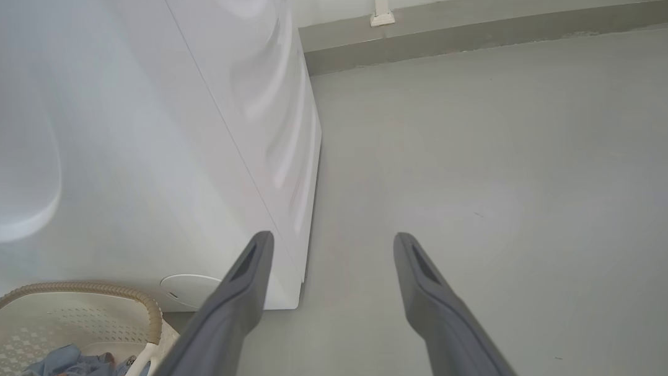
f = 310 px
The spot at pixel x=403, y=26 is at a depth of 968 mm.
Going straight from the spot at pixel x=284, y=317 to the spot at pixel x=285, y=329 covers 17 mm.
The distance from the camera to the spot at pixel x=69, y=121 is 200 mm.
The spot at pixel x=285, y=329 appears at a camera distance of 419 mm.
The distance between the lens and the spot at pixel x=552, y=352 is 350 mm.
